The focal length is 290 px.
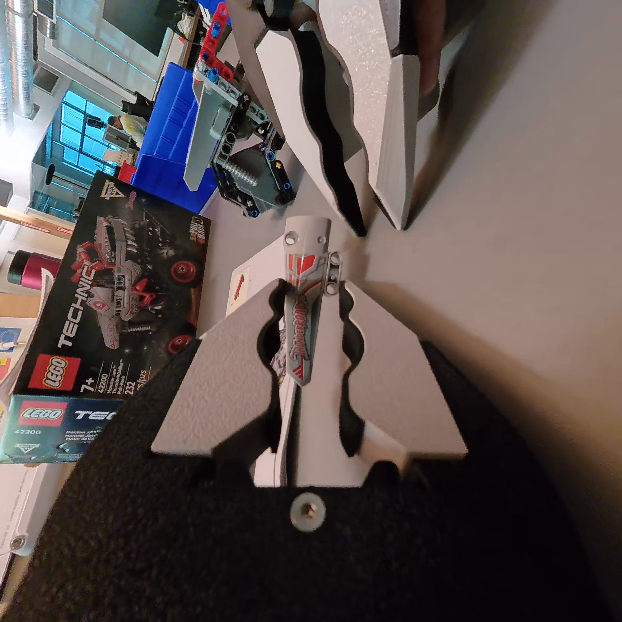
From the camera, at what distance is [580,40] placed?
0.340 feet

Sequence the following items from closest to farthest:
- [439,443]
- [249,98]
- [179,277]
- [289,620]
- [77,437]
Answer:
[289,620] → [439,443] → [249,98] → [77,437] → [179,277]

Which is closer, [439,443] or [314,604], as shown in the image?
[314,604]

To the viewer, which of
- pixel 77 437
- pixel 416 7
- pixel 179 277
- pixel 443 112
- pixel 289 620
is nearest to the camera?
pixel 289 620

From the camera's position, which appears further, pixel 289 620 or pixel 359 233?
pixel 359 233

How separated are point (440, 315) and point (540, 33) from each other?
117 mm

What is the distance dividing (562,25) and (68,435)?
0.432m

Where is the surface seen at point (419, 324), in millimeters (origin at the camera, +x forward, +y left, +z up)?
(124, -47, -6)

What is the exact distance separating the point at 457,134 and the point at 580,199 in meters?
0.065

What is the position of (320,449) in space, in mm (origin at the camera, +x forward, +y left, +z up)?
(150, -5, -72)

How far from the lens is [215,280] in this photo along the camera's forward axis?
0.349m

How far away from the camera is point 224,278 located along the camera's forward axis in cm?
32.7

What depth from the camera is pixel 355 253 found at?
167mm

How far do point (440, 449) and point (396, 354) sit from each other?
31 millimetres

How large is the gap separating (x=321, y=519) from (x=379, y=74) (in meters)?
0.137

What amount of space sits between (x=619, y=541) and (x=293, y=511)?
82 mm

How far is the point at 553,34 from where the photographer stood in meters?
0.111

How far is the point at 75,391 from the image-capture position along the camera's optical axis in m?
0.262

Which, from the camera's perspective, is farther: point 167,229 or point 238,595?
point 167,229

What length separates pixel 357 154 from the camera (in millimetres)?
190

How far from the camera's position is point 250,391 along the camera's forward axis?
77 mm

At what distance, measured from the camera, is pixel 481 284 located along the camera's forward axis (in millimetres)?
109

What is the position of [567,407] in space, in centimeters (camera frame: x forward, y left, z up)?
(8.2, -7.3, -2.8)
